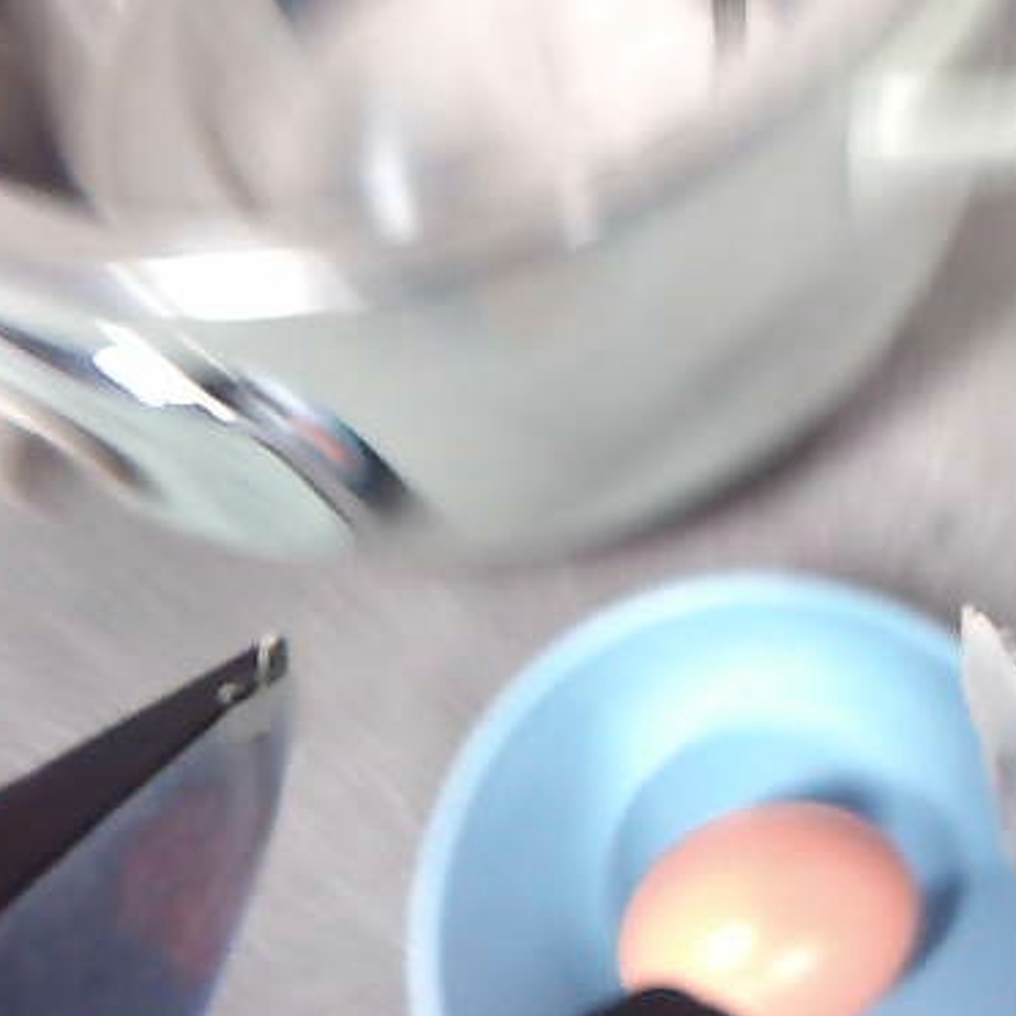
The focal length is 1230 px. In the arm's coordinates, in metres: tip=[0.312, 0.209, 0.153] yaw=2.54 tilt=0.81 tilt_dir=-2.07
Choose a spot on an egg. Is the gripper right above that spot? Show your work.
Egg: at (771, 908)
Spot straight below the gripper: (696, 822)
Offset right in the image ≈ 0.015 m
Offset up in the image ≈ -0.016 m
Image right, in the arm's axes = (cos(yaw), sin(yaw)) = (cos(2.54), sin(2.54)) = (-0.824, 0.566)
Image up, in the arm's axes = (-sin(yaw), cos(yaw)) = (-0.566, -0.824)
Move = offset right * image right + offset up * image up = 0.015 * (-0.824, 0.566) + (-0.016) * (-0.566, -0.824) = (-0.003, 0.022) m
Goal = tip + move = (0.312, 0.209) + (-0.003, 0.022) = (0.309, 0.231) m
Length of the move = sqrt((-0.003)^2 + 0.022^2) = 0.022 m
Lined up (within 0.02 m)? 0.022 >= 0.02, so no
